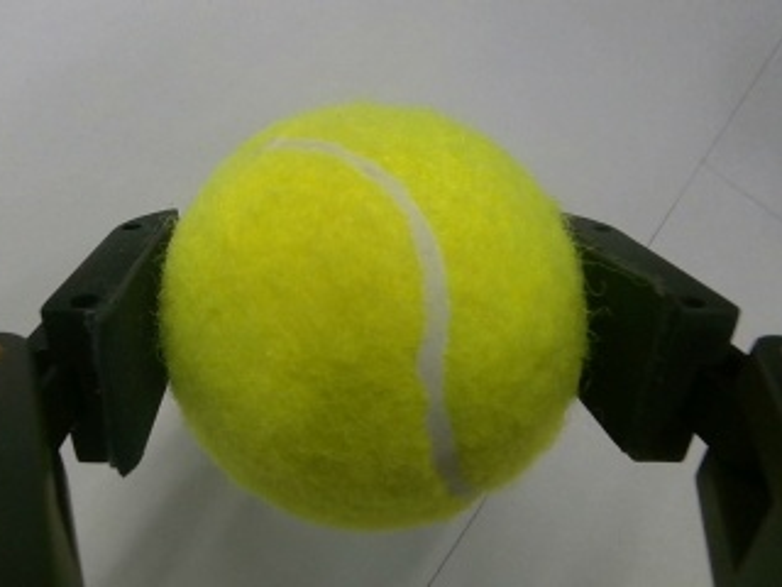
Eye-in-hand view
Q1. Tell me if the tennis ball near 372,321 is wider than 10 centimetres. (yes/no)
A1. No.

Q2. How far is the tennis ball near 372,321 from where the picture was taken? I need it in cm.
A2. 7.1 centimetres.

